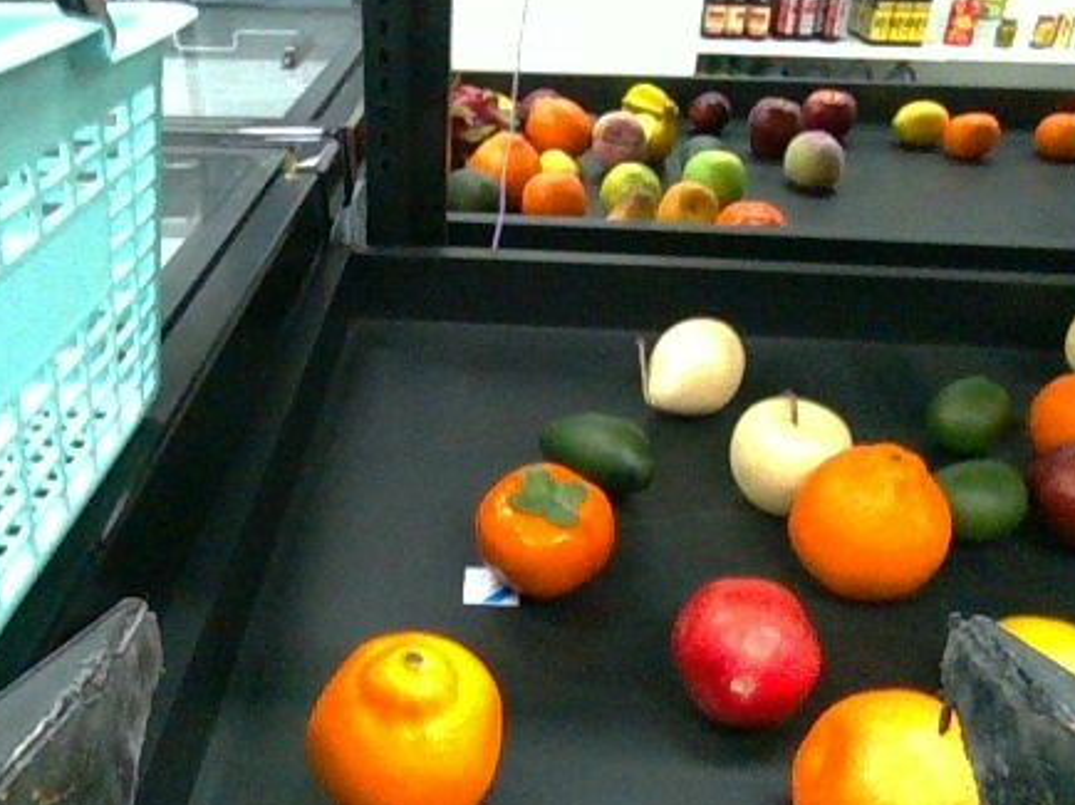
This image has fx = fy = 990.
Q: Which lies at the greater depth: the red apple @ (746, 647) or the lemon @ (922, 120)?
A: the lemon
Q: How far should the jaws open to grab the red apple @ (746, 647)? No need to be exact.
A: 7 cm
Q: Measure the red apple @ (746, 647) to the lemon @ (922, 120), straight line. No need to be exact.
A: 138 cm
